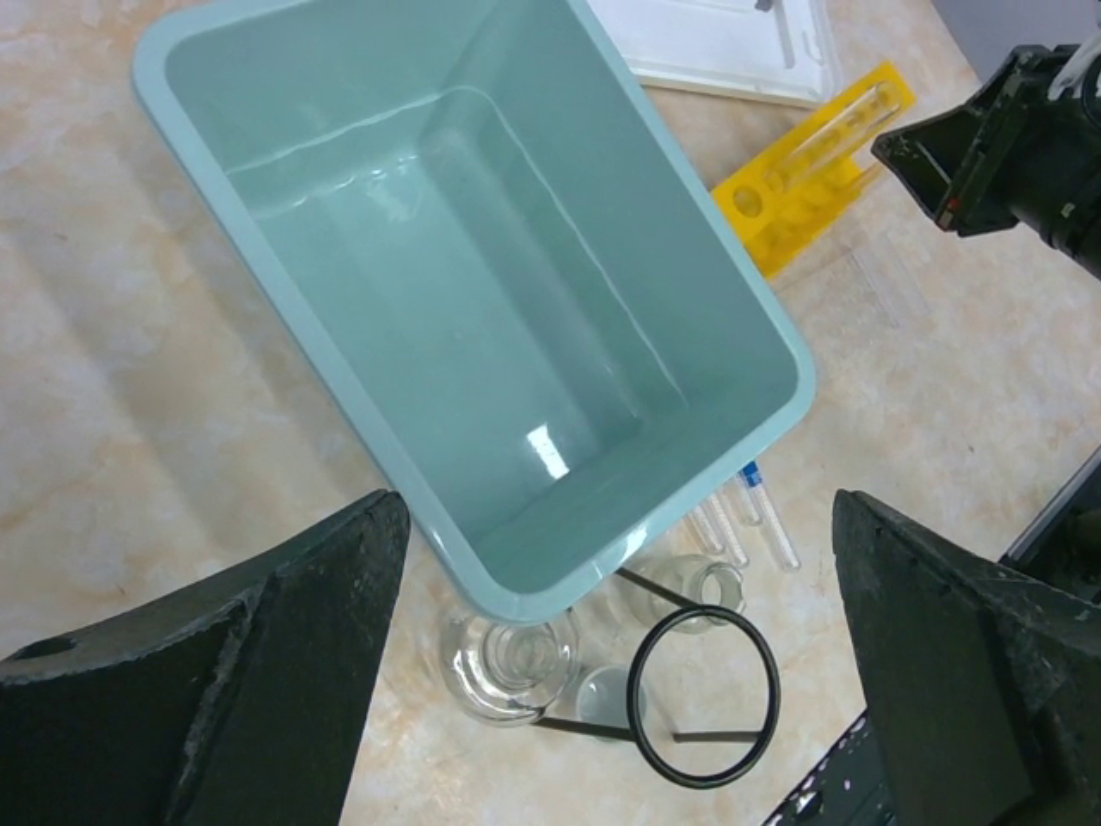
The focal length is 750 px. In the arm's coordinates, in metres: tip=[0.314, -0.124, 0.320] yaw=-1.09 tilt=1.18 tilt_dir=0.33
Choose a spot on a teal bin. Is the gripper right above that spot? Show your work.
Teal bin: pixel (424, 147)
Spot straight below the gripper: (476, 568)
Offset right in the image ≈ -0.026 m
Offset up in the image ≈ 0.275 m
Image right, in the arm's axes = (cos(yaw), sin(yaw)) = (cos(-1.09), sin(-1.09)) = (0.462, -0.887)
Image up, in the arm's axes = (-sin(yaw), cos(yaw)) = (0.887, 0.462)
Move = offset right × image right + offset up × image up = -0.026 × (0.462, -0.887) + 0.275 × (0.887, 0.462) = (0.232, 0.150) m
New position = tip + move = (0.314, -0.124) + (0.232, 0.150) = (0.546, 0.026) m
Distance to move = √(0.232² + 0.150²) = 0.276 m
Lined up (within 0.02 m)? 0.276 ≥ 0.02, so no
